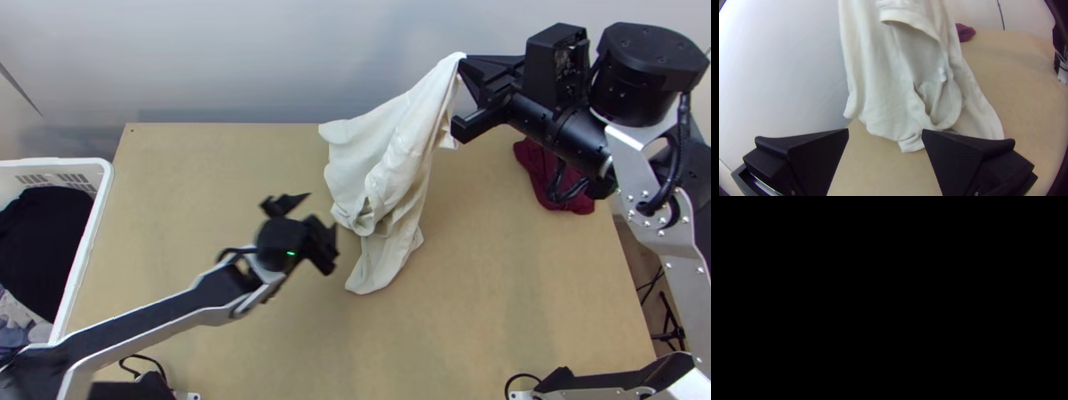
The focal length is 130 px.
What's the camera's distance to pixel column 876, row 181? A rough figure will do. about 24 cm
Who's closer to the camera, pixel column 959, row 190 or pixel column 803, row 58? pixel column 959, row 190
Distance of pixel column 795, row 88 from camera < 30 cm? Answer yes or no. no
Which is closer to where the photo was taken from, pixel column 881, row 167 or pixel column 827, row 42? pixel column 881, row 167
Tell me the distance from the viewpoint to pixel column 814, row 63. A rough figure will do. about 45 cm
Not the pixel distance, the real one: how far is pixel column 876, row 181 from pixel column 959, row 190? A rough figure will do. about 25 cm
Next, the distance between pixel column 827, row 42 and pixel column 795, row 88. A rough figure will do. about 24 cm
